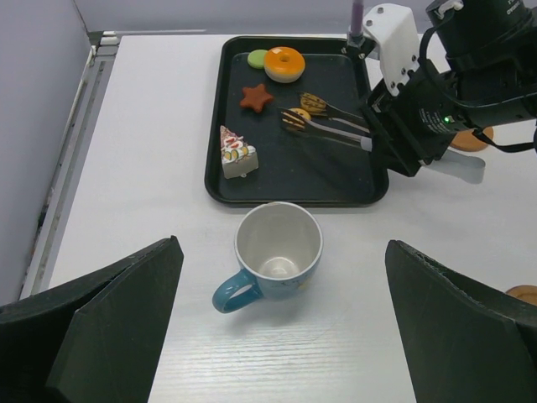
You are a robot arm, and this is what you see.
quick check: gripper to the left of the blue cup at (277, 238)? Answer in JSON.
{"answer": false}
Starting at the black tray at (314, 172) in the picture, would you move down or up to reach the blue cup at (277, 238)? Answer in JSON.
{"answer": "down"}
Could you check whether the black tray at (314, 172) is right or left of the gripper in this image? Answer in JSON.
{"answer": "right"}
